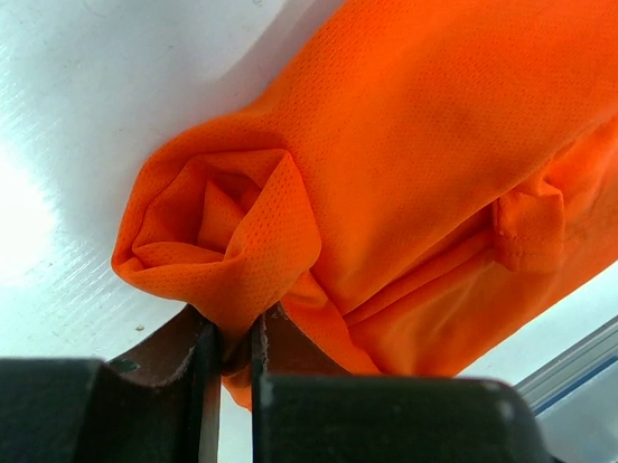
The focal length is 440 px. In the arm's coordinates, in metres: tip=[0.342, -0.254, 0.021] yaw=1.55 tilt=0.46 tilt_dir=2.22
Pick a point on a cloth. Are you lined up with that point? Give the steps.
Cloth: pixel (414, 190)
Spot straight below the gripper: (231, 265)
Error right in the picture ≈ 0.066 m
Error up in the picture ≈ 0.024 m
Picture right, in the arm's axes = (cos(yaw), sin(yaw)) = (cos(1.55), sin(1.55)) = (0.021, 1.000)
Picture up, in the arm's axes = (-sin(yaw), cos(yaw)) = (-1.000, 0.021)
Move = error right × picture right + error up × picture up = 0.066 × (0.021, 1.000) + 0.024 × (-1.000, 0.021) = (-0.023, 0.067) m
Goal = tip + move = (0.342, -0.254) + (-0.023, 0.067) = (0.319, -0.187) m
Length of the move = √((-0.023)² + 0.067²) = 0.071 m
Lined up (within 0.02 m)? 0.071 ≥ 0.02, so no
